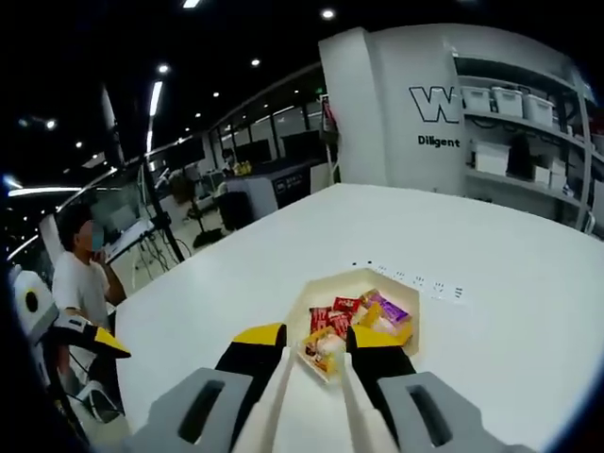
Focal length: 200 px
**what depth is the point at <229, 325> at**
32.3cm

**The tray @ <326, 291> — depth?**
35.3cm

**How far off is the point at <270, 161> from whoever took this picture?**
309.7cm

**At what distance from the camera does the point at <425, 86> appear?**
158.0cm

**dist the point at <425, 86> to the tray @ <326, 291>?**
259.1cm

**Estimate the camera's range to the point at <168, 274>.**
51.1cm

**What's the camera depth reading for the point at <362, 296>?**
31.9cm

**between the point at <245, 306> and the point at <317, 360> which is further from camera**
the point at <245, 306>

